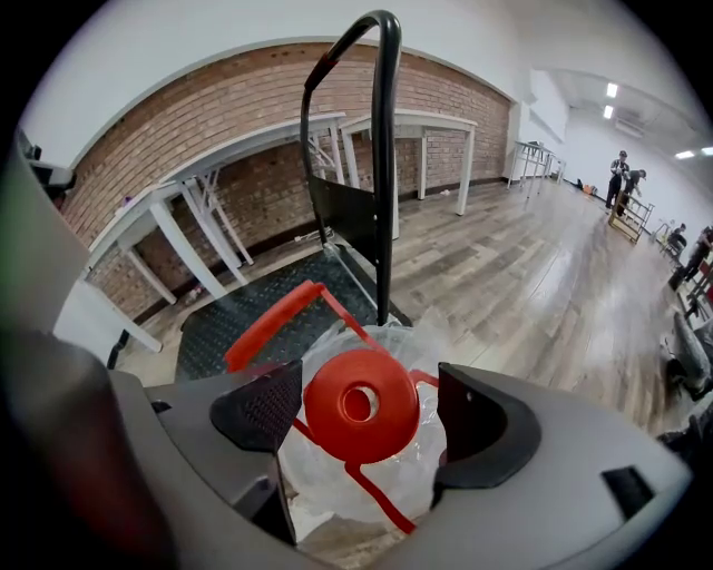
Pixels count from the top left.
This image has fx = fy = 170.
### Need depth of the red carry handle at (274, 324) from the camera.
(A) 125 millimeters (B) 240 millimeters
A

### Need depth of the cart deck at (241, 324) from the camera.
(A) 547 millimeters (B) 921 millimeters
A

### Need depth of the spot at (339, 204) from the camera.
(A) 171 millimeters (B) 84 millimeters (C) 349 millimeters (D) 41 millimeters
C

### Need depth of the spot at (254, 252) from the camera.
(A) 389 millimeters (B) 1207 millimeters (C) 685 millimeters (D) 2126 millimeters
B

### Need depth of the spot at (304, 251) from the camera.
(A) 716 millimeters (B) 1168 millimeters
B

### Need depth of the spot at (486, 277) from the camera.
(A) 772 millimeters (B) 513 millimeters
A

